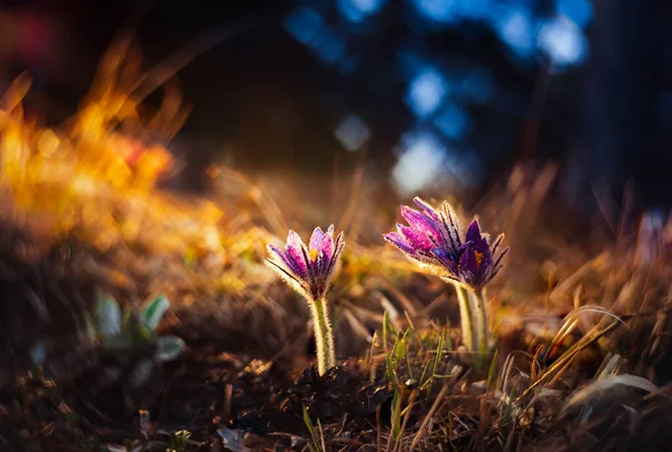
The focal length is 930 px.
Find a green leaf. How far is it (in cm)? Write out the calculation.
Location: (108, 317)
Edge pixels: (106, 297), (110, 336)
Size in pixels = √((110 - 106)² + (336 - 297)²) = 39 px
Physical size ≈ 2.9 cm
Distance from the camera = focal length · physical size / size in pixels = 930 · 2.9 / 39 = 69.2 cm
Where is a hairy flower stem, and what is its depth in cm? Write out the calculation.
Location: (323, 336)
Edge pixels: (318, 299), (326, 372)
Size in pixels = √((326 - 318)² + (372 - 299)²) = 73 px
Physical size ≈ 4.3 cm
Distance from the camera = focal length · physical size / size in pixels = 930 · 4.3 / 73 = 54.8 cm
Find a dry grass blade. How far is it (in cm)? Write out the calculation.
Location: (606, 386)
Edge pixels: (562, 406), (649, 380)
Size in pixels = √((649 - 562)² + (406 - 380)²) = 91 px
Physical size ≈ 4.7 cm
Distance from the camera = focal length · physical size / size in pixels = 930 · 4.7 / 91 = 48.0 cm
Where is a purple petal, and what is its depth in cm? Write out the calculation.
Location: (296, 254)
Edge pixels: (290, 231), (302, 276)
Size in pixels = √((302 - 290)² + (276 - 231)²) = 47 px
Physical size ≈ 2.7 cm
Distance from the camera = focal length · physical size / size in pixels = 930 · 2.7 / 47 = 53.4 cm
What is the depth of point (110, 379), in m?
0.654
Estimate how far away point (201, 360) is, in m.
0.653
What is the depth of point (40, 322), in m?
0.737
